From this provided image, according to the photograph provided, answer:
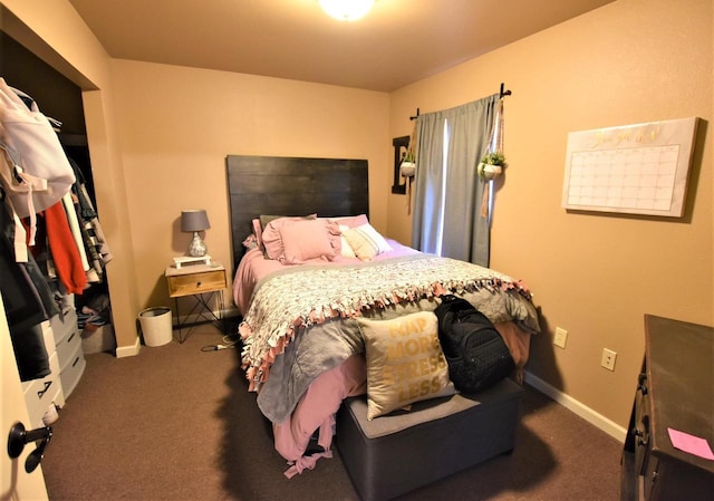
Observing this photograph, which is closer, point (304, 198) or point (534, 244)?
point (534, 244)

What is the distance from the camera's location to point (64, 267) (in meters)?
1.79

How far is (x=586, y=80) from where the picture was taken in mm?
1942

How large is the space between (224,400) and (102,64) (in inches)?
101

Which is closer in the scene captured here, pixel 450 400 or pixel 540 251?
pixel 450 400

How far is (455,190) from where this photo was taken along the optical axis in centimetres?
284

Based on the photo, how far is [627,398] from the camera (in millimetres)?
1884

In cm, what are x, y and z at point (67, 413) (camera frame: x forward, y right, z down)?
(206, -175, 99)

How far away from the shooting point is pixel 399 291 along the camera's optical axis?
1.82 metres

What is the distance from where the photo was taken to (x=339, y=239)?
120 inches

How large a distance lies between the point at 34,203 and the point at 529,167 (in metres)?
2.63

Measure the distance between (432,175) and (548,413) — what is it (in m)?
2.05

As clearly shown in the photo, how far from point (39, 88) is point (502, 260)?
3731mm

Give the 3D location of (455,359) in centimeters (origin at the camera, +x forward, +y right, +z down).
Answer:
(163, 47, 52)

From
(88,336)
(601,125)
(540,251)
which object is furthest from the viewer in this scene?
(88,336)

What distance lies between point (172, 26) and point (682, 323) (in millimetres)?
3234

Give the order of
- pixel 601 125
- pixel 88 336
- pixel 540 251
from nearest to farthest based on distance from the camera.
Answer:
pixel 601 125, pixel 540 251, pixel 88 336

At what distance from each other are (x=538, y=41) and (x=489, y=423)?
7.53 ft

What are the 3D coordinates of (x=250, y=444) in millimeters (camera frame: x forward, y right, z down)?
(1847, -577, 1052)

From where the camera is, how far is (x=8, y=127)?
1138 millimetres

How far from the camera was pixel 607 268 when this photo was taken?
1.92 m

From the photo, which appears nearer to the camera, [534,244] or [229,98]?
[534,244]

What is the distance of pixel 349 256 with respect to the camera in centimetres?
295
